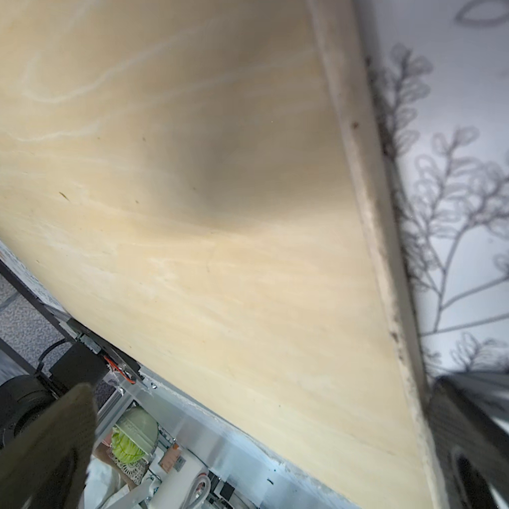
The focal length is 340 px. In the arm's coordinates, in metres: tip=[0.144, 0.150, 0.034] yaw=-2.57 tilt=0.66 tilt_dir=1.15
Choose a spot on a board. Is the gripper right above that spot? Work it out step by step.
Board: at (95, 64)
Going straight down, the gripper lands at: (299, 334)
Error right in the picture ≈ -0.063 m
Error up in the picture ≈ 0.067 m
Picture right, in the arm's axes = (cos(yaw), sin(yaw)) = (cos(-2.57), sin(-2.57)) = (-0.841, -0.541)
Picture up, in the arm's axes = (-sin(yaw), cos(yaw)) = (0.541, -0.841)
Move = error right · picture right + error up · picture up = -0.063 · (-0.841, -0.541) + 0.067 · (0.541, -0.841) = (0.089, -0.022) m
Target = tip + move = (0.144, 0.150) + (0.089, -0.022) = (0.233, 0.128) m
Distance to move = √(0.089² + (-0.022)²) = 0.092 m
Lined up (within 0.02 m)? 0.092 ≥ 0.02, so no
